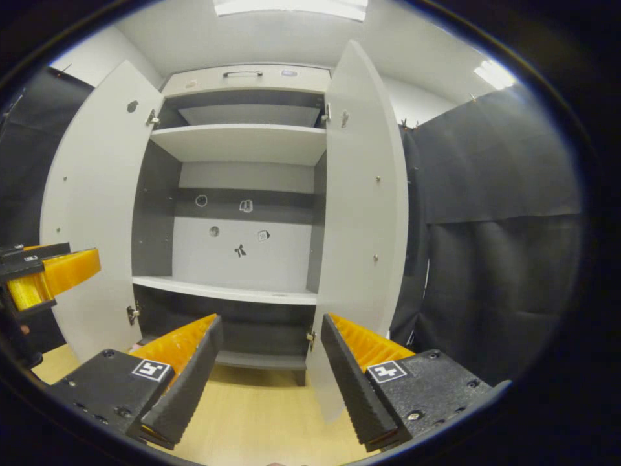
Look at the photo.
Seen from the camera, the white double-door shoe cabinet @ <244, 142> lies at a depth of 44.9 cm.
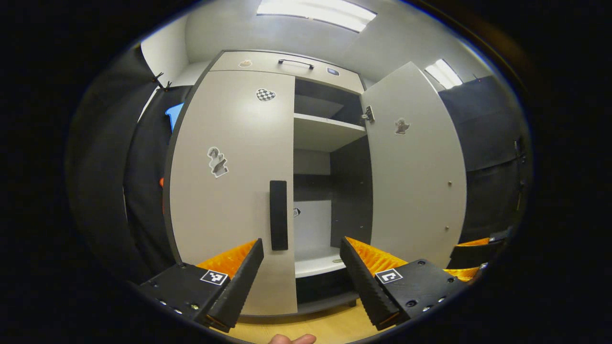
Seen from the camera, the black vertical handle @ <279, 215> lies at a depth of 23.5 cm.
